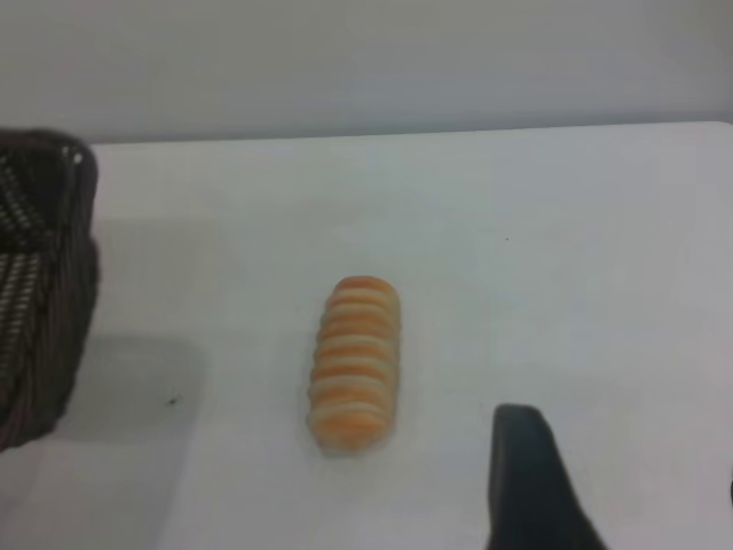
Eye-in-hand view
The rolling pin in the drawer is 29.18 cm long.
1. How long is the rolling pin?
The rolling pin is 29.18 cm long.
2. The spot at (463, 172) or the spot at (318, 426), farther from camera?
The spot at (463, 172).
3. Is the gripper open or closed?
Can't tell; only one finger is clearly visible.
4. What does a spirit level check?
A spirit level checks whether a surface is perfectly horizontal or vertical.
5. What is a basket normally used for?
A basket is normally used for holding or carrying things.
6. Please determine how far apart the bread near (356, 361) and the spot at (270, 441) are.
About 8.6 cm.
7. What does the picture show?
A ridged, golden-brown bread loaf lies on a white table, with a dark woven basket at the left edge and a dark gripper finger at the bottom.
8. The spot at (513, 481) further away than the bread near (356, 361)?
No.
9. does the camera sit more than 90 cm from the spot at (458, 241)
No.
